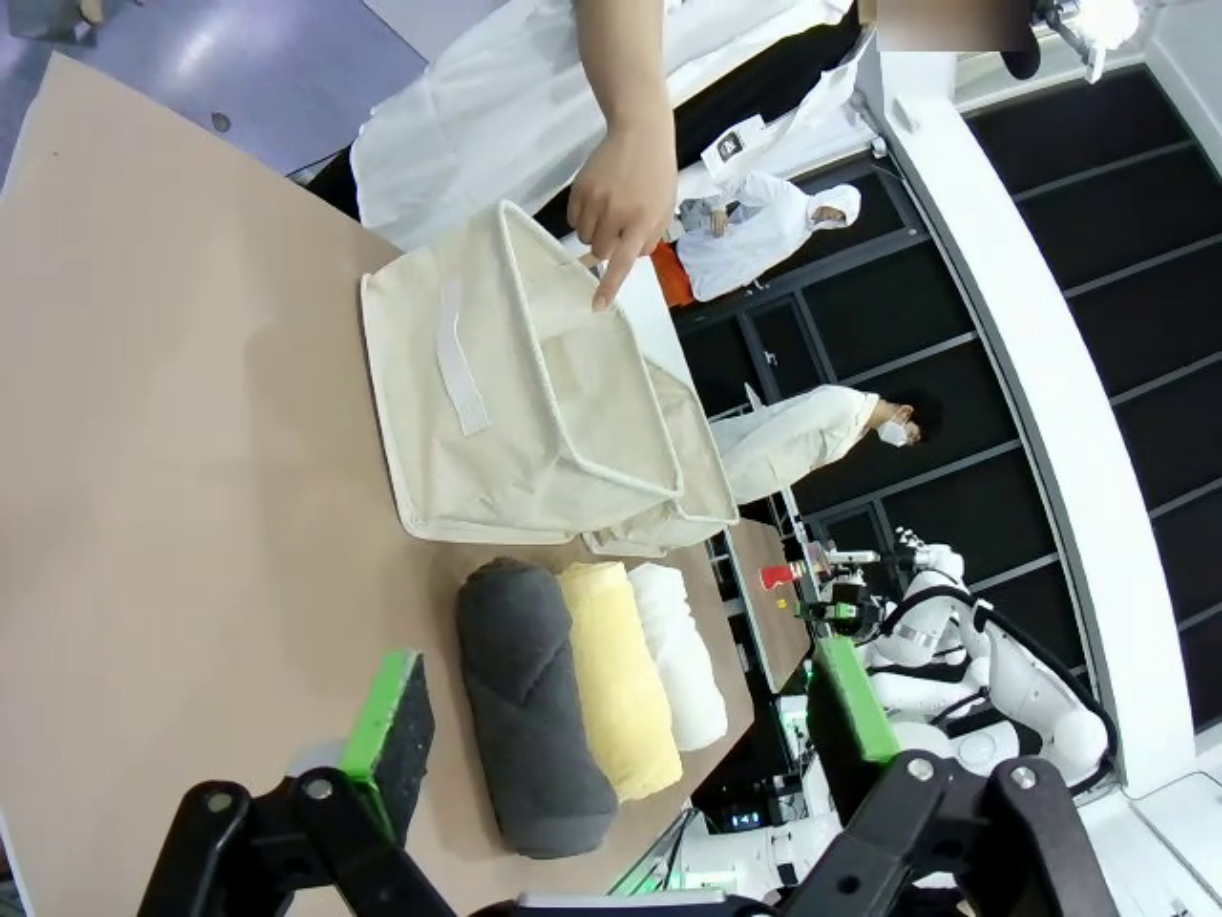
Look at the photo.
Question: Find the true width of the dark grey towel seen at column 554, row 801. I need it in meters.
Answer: Around 0.071 meters across.

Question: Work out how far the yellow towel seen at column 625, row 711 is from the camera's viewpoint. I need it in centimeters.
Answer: About 56.8 centimeters.

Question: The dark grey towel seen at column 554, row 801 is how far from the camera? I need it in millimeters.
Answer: 412 millimeters or so.

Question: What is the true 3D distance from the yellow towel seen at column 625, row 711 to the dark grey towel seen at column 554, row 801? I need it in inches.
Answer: Straight line: 6.5 inches.

